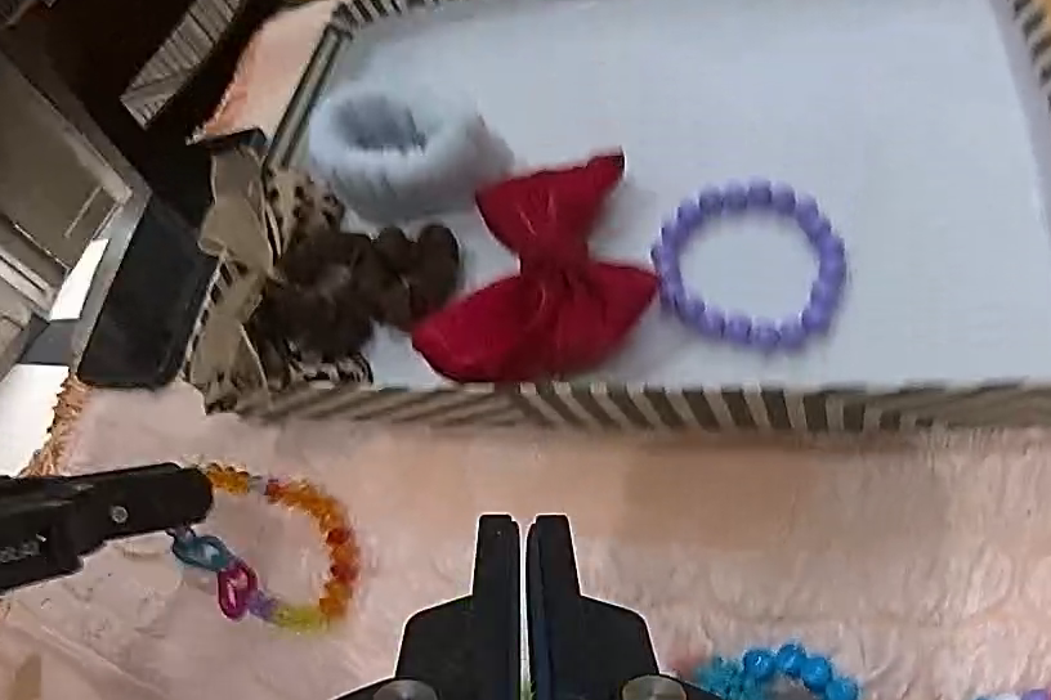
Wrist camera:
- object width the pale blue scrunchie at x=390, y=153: 5.3 cm
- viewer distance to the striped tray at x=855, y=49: 28.5 cm
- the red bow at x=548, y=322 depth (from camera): 25.6 cm
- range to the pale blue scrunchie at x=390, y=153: 30.1 cm
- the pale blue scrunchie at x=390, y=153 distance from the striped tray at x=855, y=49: 19.3 cm
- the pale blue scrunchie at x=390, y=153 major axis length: 8.2 cm
